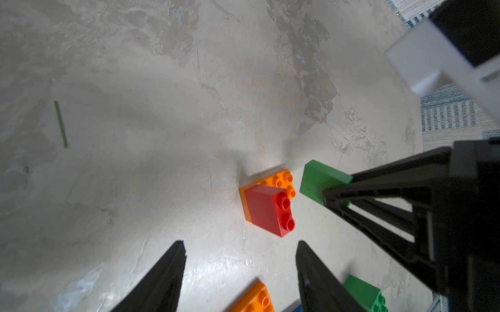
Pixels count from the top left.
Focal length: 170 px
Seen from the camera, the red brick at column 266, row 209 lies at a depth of 5.6 inches.
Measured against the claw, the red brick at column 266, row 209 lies right.
